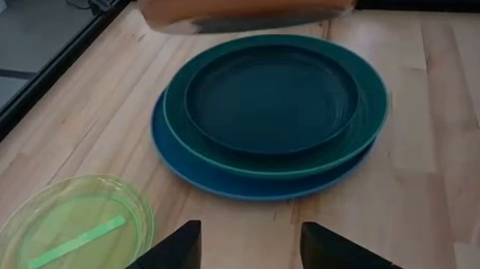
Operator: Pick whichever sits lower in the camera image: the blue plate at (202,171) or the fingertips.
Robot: the fingertips
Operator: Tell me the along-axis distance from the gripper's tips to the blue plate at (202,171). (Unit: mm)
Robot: 239
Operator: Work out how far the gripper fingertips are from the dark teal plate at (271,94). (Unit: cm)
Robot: 33.6
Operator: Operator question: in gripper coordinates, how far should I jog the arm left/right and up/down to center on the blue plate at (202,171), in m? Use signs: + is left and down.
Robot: [0.036, 0.054]
